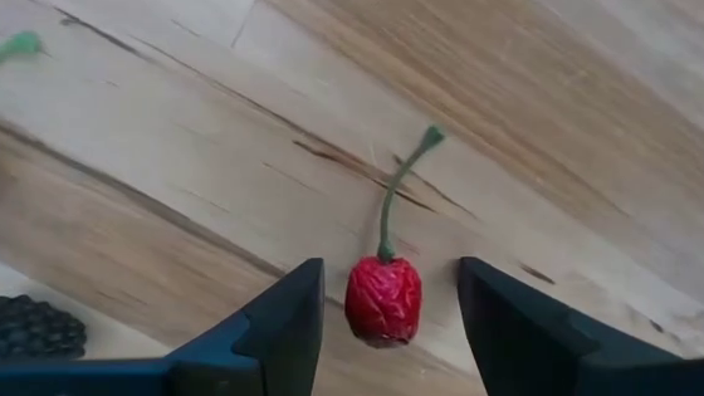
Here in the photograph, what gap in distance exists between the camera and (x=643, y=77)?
8.9cm

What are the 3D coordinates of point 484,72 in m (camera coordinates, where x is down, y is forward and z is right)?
(-0.028, 0.091, 0.030)

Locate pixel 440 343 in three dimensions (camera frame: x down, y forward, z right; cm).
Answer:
(4.3, 11.9, 2.6)

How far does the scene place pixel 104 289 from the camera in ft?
0.387

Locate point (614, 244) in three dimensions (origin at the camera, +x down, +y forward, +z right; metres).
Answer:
(0.012, 0.104, 0.068)

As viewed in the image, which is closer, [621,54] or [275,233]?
[621,54]

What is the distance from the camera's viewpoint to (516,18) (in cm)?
8.6

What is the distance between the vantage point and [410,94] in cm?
9.3

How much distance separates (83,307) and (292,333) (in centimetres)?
8.5

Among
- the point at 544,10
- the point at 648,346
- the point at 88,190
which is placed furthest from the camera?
the point at 88,190

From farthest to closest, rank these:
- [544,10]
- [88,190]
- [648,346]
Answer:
1. [88,190]
2. [544,10]
3. [648,346]

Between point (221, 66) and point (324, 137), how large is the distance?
0.093 feet

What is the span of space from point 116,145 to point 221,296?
0.049 m

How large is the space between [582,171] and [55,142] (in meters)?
0.130

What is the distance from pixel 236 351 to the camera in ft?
0.197

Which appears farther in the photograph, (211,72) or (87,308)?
(87,308)

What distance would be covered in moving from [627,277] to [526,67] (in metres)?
0.064

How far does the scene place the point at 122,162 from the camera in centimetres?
10.3

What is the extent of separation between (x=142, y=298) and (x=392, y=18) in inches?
4.01

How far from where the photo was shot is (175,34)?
0.300 feet

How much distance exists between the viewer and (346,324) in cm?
11.8

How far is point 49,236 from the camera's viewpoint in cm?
11.2

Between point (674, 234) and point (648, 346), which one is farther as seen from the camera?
point (674, 234)
